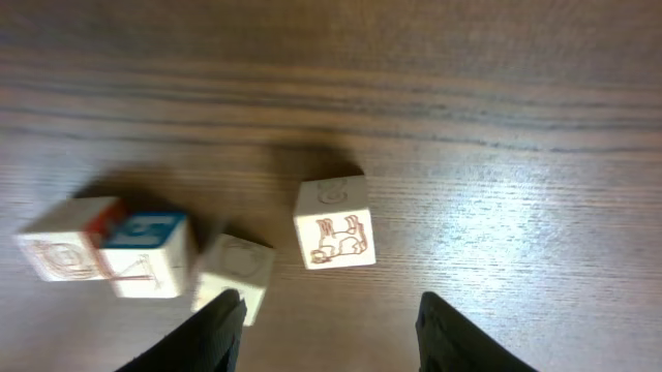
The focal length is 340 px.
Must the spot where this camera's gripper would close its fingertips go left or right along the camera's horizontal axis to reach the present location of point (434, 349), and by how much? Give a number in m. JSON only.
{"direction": "right", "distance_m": 0.026}

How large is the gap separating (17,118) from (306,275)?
0.16 metres

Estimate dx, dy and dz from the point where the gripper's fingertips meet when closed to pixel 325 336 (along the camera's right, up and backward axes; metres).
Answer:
(-0.002, -0.062, -0.120)

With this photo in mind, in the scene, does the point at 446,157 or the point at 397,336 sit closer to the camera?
the point at 446,157

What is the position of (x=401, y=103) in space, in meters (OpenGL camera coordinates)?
(0.031, 0.034, -0.141)

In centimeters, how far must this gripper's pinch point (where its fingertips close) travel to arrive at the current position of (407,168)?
8.3

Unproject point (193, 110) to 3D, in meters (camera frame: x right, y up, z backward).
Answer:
(-0.059, 0.033, -0.146)

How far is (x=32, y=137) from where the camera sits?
0.511 feet

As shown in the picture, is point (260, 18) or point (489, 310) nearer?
point (260, 18)

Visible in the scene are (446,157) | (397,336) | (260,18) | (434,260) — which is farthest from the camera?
(397,336)

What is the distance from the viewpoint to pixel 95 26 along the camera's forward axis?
13.1 cm

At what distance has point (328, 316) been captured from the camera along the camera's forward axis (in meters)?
0.20

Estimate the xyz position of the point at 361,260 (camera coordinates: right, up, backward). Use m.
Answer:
(0.014, -0.032, -0.144)

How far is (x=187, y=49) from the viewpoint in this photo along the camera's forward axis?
0.440 ft

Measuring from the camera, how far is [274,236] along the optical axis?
0.18 m

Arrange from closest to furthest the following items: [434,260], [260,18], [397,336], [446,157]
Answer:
[260,18], [446,157], [434,260], [397,336]

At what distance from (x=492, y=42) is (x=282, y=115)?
0.290 ft

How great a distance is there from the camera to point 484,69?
0.437 feet

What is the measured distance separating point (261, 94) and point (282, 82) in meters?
0.01

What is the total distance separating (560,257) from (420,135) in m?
0.11

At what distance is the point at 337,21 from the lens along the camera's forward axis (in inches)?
5.00

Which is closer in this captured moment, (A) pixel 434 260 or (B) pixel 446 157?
(B) pixel 446 157

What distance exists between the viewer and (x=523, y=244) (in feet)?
0.57

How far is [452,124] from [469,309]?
0.384 ft

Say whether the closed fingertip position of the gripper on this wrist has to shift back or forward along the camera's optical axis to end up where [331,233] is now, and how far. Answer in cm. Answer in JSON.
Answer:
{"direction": "forward", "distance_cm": 4.2}

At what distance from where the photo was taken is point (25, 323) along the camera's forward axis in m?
0.22
